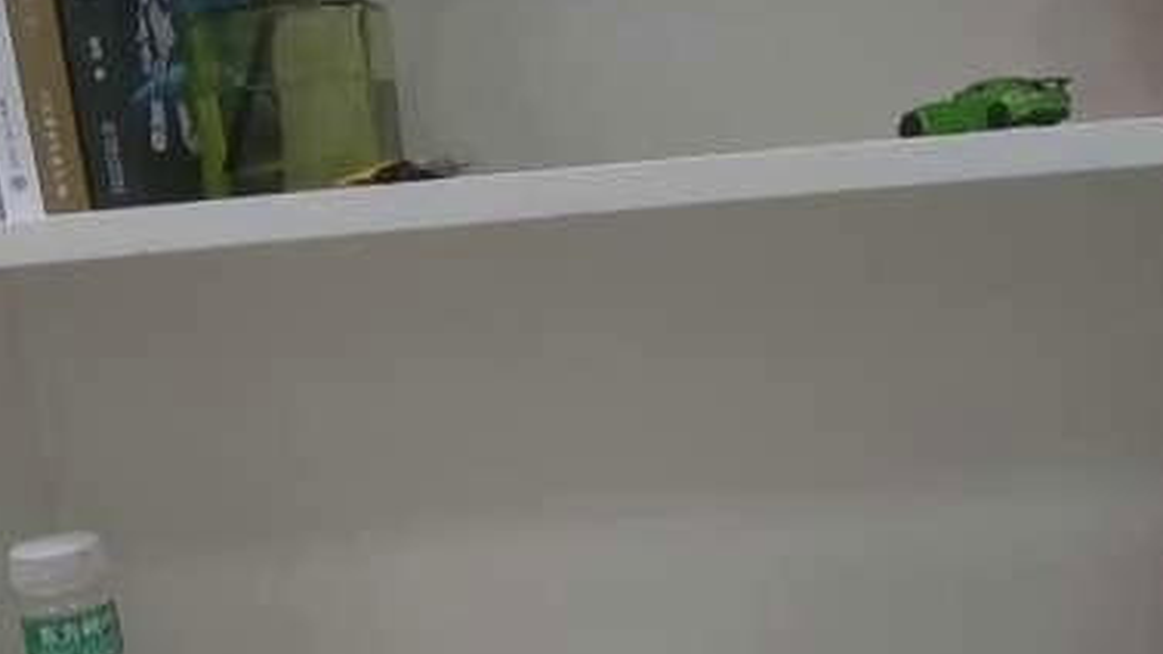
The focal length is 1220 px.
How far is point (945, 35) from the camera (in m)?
0.687
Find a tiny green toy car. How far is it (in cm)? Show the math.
Pixel: (1010, 100)
Edge pixels: (909, 112), (1072, 97)
Span in pixels = √((1072 - 909)² + (112 - 97)²) = 164 px
True span ≈ 7.3 cm
Distance = focal length · true span / span in pixels = 1220 · 7.3 / 164 = 54.3 cm
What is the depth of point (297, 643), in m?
0.767
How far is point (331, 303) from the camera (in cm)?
71.8
